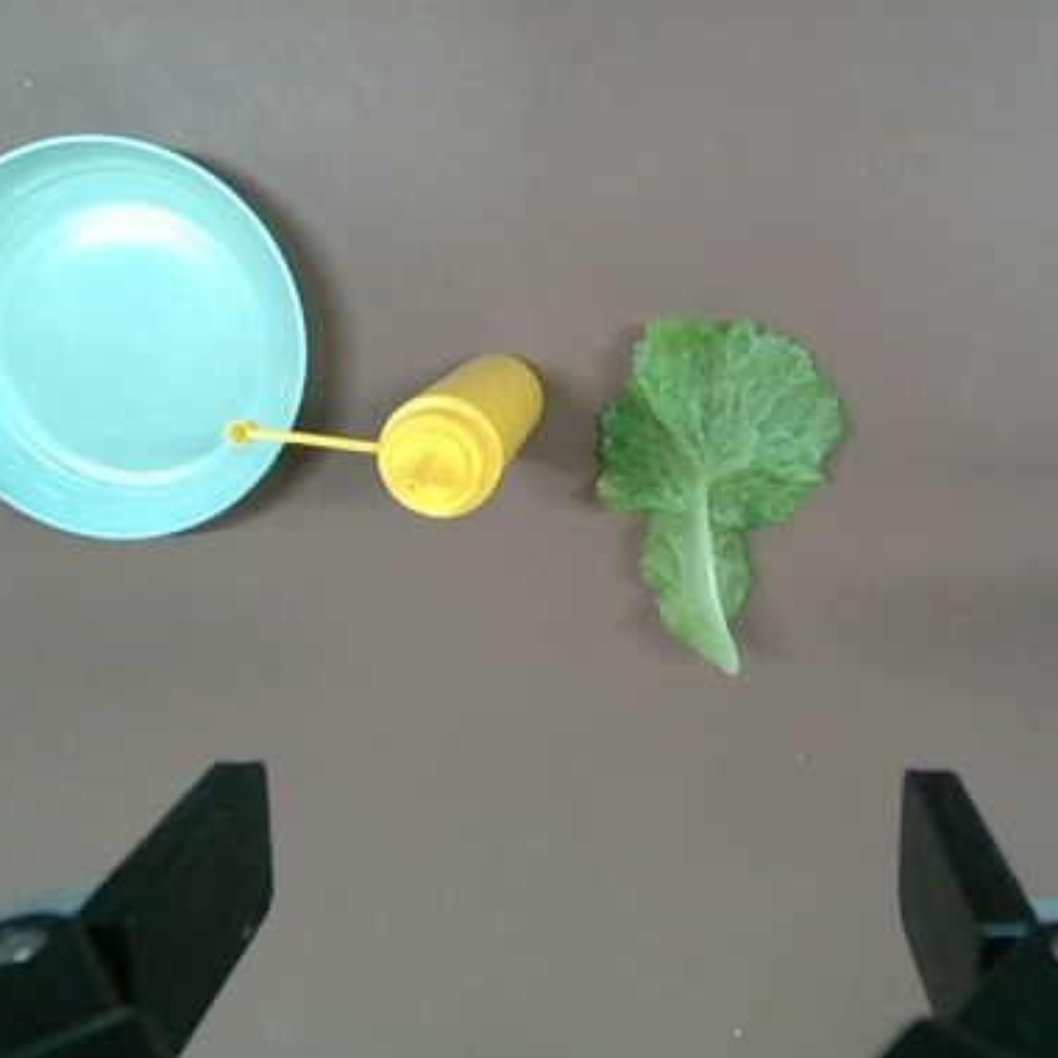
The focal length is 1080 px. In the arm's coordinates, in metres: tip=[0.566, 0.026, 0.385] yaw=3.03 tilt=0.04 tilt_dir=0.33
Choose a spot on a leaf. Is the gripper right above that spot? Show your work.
Leaf: at (725, 424)
Going straight down, the gripper lands at: (664, 424)
Error right in the image ≈ 0.029 m
Error up in the image ≈ -0.001 m
Image right, in the arm's axes = (cos(yaw), sin(yaw)) = (cos(3.03), sin(3.03)) = (-0.994, 0.111)
Image up, in the arm's axes = (-sin(yaw), cos(yaw)) = (-0.111, -0.994)
Move = error right × image right + error up × image up = 0.029 × (-0.994, 0.111) + (-0.001) × (-0.111, -0.994) = (-0.029, 0.004) m
Goal = tip + move = (0.566, 0.026) + (-0.029, 0.004) = (0.537, 0.030) m
Distance to move = √((-0.029)² + 0.004²) = 0.029 m
Lined up (within 0.02 m)? 0.029 ≥ 0.02, so no
